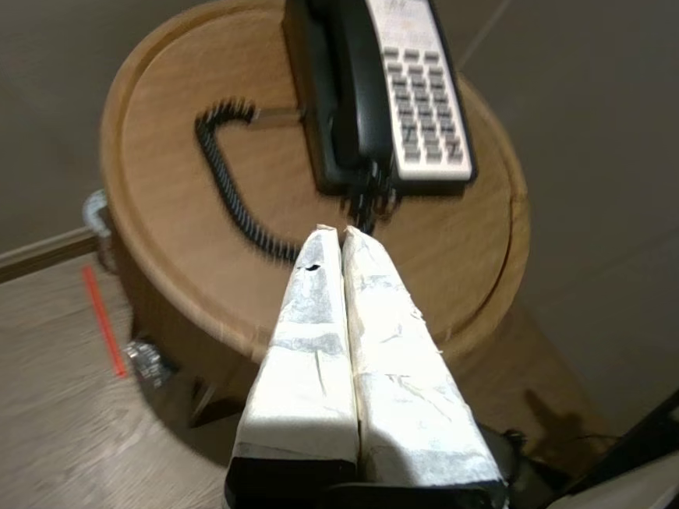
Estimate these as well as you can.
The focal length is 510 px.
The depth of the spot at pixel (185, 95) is 0.449 metres.
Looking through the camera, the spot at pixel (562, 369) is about 1.225 metres away.
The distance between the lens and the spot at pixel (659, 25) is 0.811 metres.
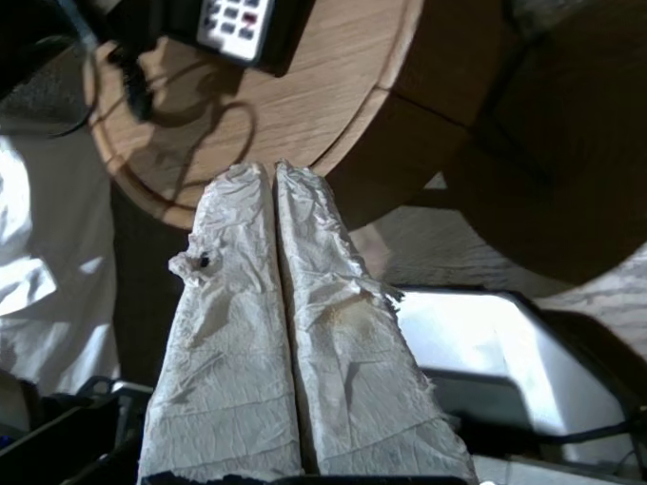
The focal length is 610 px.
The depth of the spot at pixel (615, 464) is 0.703 metres.
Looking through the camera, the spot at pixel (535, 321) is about 0.746 metres away.
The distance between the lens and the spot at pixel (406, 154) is 0.528 metres.
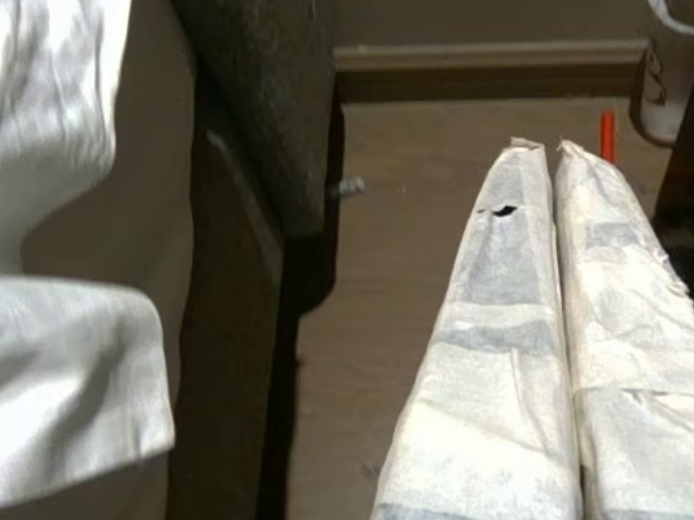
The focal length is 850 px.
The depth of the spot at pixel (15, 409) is 0.253 metres.
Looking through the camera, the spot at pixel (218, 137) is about 0.598 metres away.
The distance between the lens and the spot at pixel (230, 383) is 0.612 metres.
